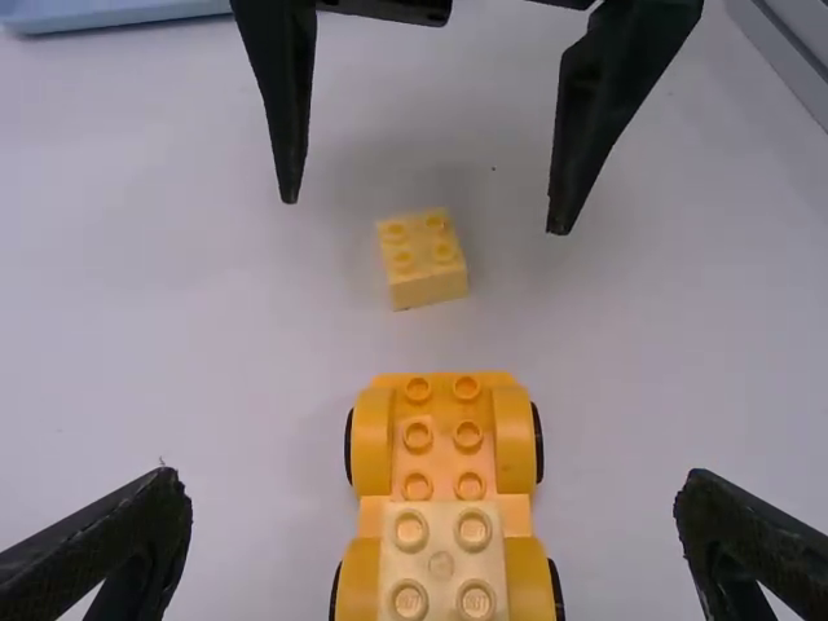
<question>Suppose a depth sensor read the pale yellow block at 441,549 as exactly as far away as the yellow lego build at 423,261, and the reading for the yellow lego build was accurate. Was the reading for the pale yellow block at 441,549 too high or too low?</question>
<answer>too high</answer>
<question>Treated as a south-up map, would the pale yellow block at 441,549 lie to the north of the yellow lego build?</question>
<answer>yes</answer>
